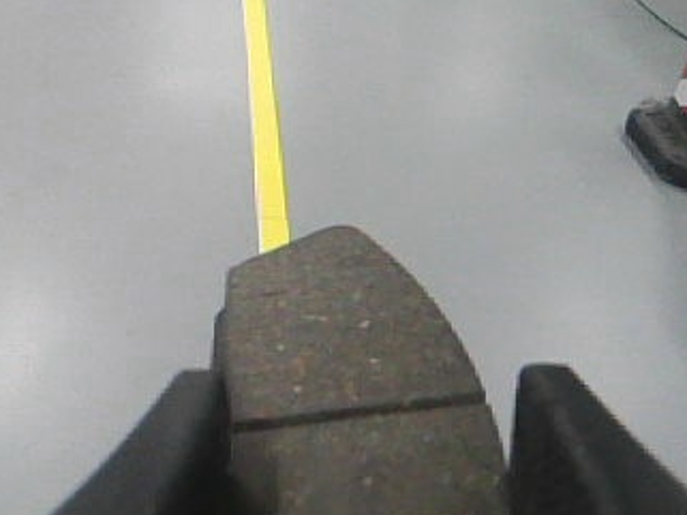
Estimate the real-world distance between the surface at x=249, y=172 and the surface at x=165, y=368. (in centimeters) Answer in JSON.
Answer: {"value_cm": 58.8}
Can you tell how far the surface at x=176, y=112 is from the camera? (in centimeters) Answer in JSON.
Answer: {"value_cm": 222.7}
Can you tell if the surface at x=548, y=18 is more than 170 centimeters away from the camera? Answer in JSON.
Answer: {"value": true}
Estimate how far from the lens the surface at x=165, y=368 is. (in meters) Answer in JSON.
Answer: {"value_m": 1.571}
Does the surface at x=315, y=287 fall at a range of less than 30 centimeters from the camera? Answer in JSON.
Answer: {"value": true}
